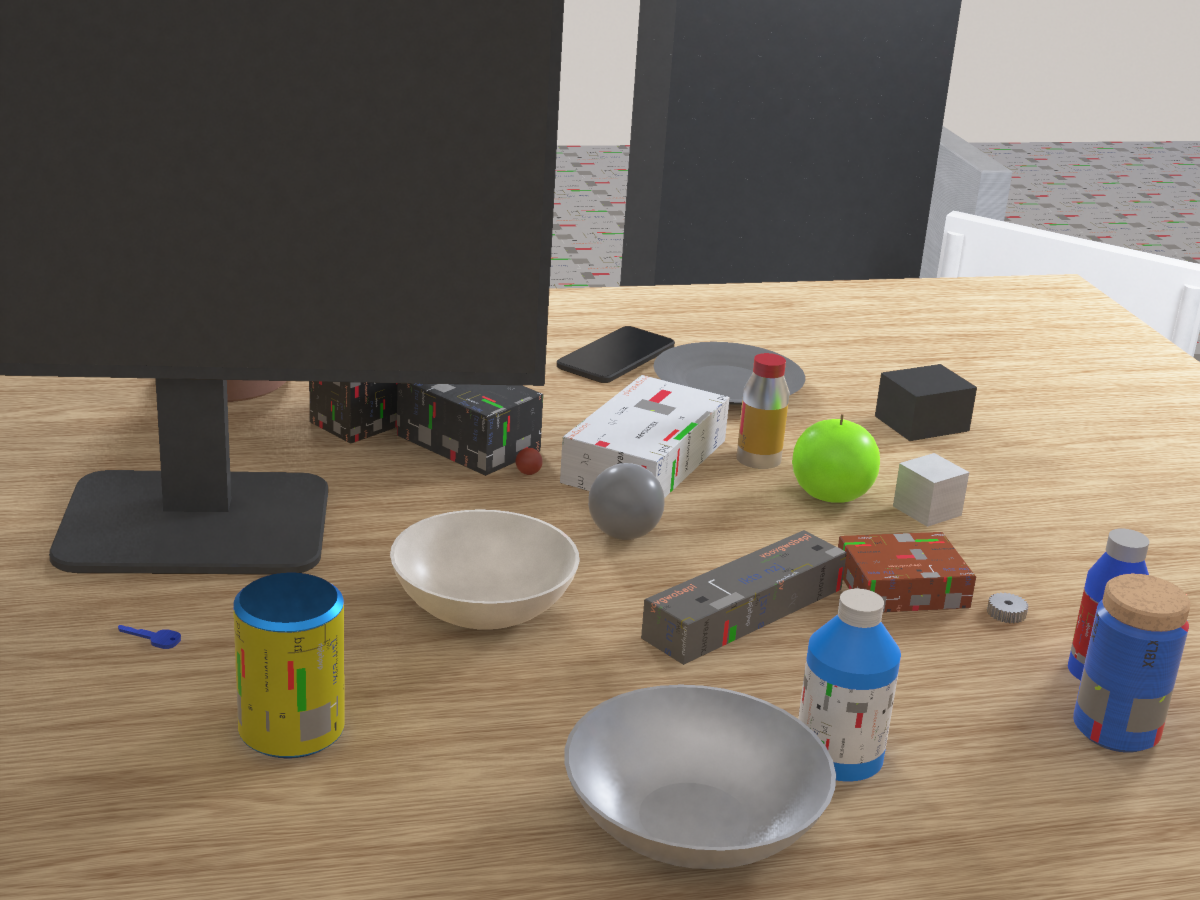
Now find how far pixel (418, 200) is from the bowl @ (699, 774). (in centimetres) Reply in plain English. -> The distance is about 50 cm.
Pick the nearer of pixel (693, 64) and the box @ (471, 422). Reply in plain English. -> The box @ (471, 422) is closer.
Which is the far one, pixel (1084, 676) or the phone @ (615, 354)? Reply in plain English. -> The more distant is the phone @ (615, 354).
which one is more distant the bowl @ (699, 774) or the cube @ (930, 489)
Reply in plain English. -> The cube, it's more distant.
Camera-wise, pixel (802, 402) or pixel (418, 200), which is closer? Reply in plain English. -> Pixel (418, 200) sits closer.
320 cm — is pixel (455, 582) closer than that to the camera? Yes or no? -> yes
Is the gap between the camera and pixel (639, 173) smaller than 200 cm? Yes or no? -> no
